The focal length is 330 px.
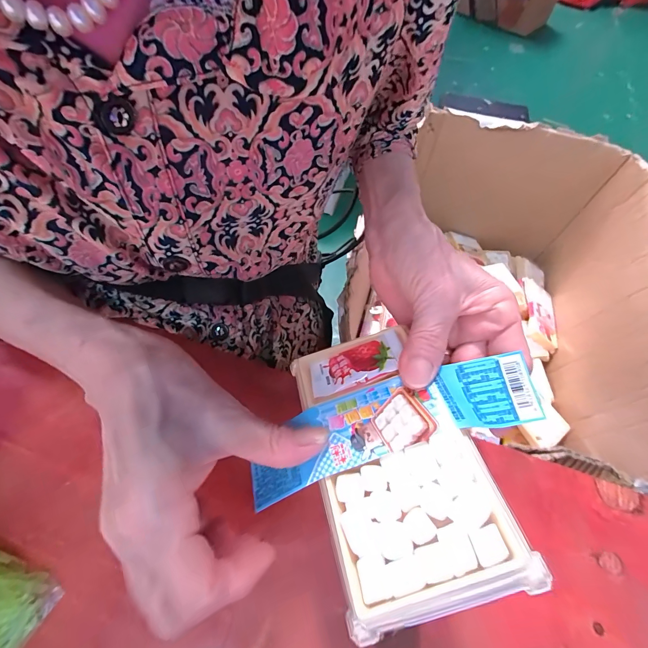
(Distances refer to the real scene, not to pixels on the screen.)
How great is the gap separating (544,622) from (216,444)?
8.78 inches

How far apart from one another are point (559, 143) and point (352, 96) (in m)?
0.732

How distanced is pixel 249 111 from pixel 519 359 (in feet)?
0.609

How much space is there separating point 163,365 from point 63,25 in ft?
0.425

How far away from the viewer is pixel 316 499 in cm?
22.1

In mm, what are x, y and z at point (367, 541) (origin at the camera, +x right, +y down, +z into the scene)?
(19, 95, 145)

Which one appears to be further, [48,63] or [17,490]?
[17,490]

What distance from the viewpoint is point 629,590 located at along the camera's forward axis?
208mm

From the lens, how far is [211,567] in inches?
5.15

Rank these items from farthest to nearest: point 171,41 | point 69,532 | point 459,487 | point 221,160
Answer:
point 69,532 > point 221,160 > point 459,487 > point 171,41

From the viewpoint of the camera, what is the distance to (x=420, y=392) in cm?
17.4

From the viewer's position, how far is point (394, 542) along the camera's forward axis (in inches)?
5.57

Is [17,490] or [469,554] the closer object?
[469,554]

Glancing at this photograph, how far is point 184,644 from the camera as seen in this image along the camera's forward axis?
0.625 ft

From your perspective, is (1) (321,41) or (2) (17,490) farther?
(2) (17,490)

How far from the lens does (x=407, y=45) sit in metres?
0.183

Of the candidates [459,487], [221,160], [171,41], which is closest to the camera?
[171,41]

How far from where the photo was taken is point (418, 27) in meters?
0.171

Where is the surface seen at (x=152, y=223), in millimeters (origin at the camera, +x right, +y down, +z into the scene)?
(-91, -53, 176)

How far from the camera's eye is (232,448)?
155 millimetres

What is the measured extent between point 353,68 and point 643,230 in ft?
1.988

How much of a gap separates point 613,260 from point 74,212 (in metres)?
0.728

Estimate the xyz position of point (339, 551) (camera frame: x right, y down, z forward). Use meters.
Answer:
(0.007, 0.098, 0.144)
